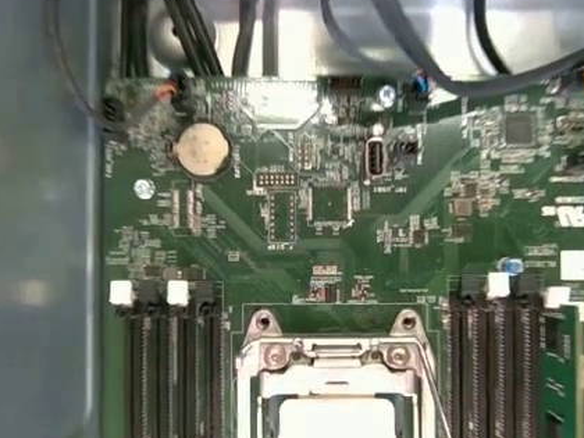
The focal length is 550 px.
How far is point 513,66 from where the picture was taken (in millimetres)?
231

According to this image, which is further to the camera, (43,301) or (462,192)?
(462,192)

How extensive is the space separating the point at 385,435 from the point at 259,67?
0.156 m

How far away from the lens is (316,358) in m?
0.203

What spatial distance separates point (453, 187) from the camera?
214 mm

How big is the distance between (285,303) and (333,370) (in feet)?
0.102

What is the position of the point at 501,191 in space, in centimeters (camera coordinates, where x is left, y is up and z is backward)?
(-8.1, 1.1, -21.4)

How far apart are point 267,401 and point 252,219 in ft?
0.229

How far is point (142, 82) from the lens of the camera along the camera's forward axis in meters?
0.222

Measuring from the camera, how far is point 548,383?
0.193 meters

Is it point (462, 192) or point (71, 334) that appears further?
point (462, 192)

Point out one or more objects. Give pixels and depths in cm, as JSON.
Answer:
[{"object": "metal-framed socket", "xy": [278, 358], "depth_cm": 20.3}, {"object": "cpu", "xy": [331, 435], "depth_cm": 19.8}]

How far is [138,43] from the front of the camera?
0.239 m

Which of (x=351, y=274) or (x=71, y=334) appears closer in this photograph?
(x=71, y=334)

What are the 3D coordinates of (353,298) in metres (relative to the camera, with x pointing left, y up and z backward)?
(-0.024, -0.031, -0.211)

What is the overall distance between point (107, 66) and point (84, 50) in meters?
0.018

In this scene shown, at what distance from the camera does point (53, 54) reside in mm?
185

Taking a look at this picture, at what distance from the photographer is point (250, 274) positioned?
0.213 m
